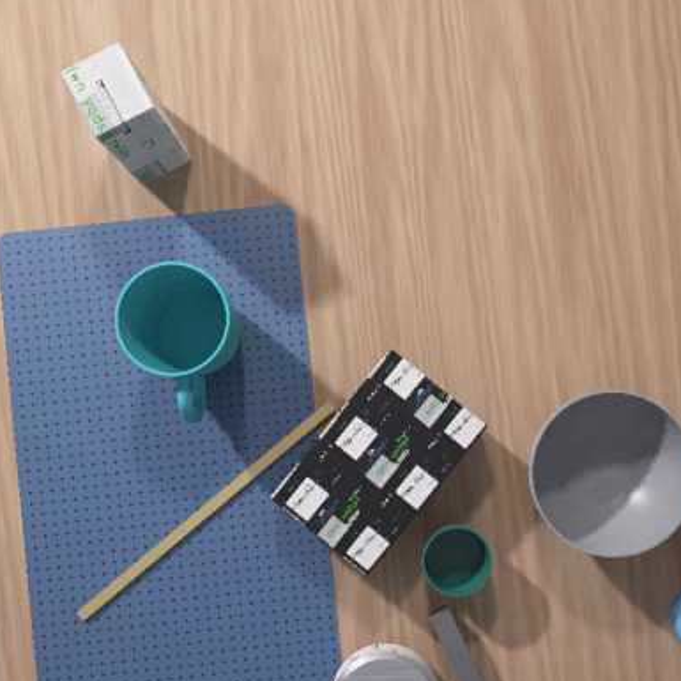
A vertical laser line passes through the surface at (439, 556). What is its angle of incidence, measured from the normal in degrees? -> 0
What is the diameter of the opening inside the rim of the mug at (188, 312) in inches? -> 3
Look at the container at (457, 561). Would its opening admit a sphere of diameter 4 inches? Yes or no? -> No
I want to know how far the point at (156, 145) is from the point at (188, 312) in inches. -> 5
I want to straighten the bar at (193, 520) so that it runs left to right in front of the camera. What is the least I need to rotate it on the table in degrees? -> 40
